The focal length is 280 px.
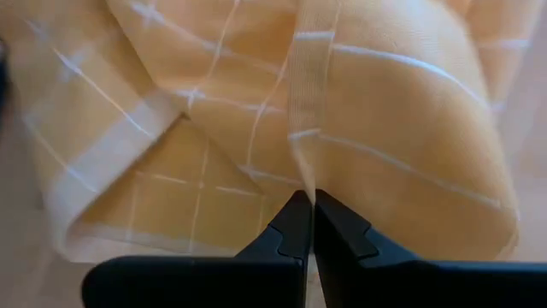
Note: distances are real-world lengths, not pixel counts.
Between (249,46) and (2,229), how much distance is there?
0.161m

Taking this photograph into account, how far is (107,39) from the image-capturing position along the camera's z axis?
138mm

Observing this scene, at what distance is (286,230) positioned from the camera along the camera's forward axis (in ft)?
0.234

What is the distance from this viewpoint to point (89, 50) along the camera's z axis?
136 mm

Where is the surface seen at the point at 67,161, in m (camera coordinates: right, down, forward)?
(-0.101, 0.002, 0.132)

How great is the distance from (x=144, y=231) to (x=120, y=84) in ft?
0.253

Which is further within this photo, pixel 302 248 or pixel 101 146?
pixel 101 146

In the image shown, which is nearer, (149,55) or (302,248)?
(302,248)

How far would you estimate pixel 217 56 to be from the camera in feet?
0.439

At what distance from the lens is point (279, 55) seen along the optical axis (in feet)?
0.436

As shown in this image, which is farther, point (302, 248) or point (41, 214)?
point (41, 214)

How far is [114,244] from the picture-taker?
14.5cm

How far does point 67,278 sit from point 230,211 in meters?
0.094

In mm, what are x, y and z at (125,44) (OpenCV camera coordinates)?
(-77, -57, 140)

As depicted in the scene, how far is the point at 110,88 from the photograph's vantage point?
13.7cm

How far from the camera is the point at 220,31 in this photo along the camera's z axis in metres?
0.131
